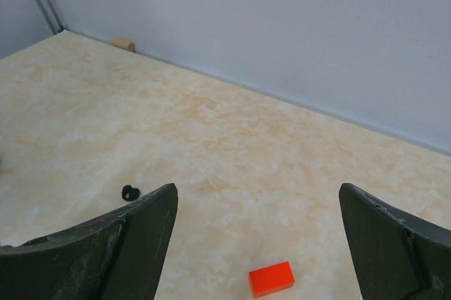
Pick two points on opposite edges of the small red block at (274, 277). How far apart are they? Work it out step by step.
Actual size ~ 5.1 cm
Edges: (250, 285), (292, 273)
Apparent size = sqrt((292 - 250)**2 + (285 - 273)**2) = 44 px
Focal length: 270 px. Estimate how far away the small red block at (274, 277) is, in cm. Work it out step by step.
Depth = focal length * actual size / apparent size = 270 * 5.1 / 44 = 31.3 cm
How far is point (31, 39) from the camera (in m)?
0.670
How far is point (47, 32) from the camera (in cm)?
69.5
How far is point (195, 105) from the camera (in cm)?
53.7
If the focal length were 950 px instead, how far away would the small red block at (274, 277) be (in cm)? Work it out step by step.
Depth = focal length * actual size / apparent size = 950 * 5.1 / 44 = 110.1 cm
